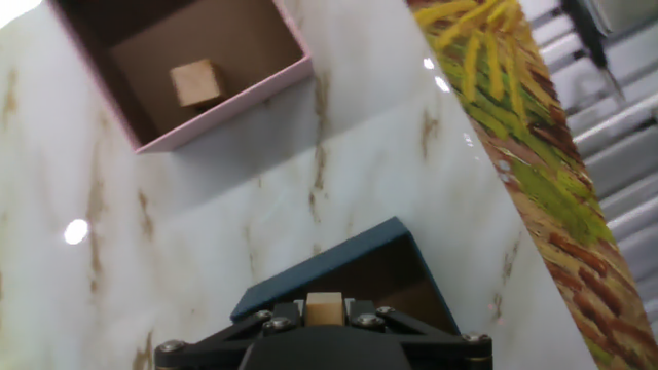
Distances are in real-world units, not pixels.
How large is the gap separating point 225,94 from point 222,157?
5.4cm

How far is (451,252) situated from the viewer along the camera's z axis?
40.5cm

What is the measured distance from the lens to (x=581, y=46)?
0.395 meters

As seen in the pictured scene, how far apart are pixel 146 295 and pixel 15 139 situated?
0.173m

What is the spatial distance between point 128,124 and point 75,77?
9.7cm

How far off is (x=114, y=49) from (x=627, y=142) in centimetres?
44.3

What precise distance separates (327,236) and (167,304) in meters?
0.153

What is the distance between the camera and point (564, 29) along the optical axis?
394mm

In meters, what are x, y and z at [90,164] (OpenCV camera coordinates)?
(-0.206, -0.013, 0.399)

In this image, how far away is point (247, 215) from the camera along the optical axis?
40.3 centimetres

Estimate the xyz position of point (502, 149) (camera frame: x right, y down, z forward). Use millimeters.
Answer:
(146, -27, 399)

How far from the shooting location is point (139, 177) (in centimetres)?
40.0

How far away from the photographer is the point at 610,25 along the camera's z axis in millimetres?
391

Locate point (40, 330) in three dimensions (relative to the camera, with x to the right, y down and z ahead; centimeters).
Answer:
(-25.6, 13.2, 41.0)

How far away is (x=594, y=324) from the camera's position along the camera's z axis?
0.409m

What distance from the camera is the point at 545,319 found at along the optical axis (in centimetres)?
40.8

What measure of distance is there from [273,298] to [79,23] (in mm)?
257

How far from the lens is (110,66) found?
37.3cm
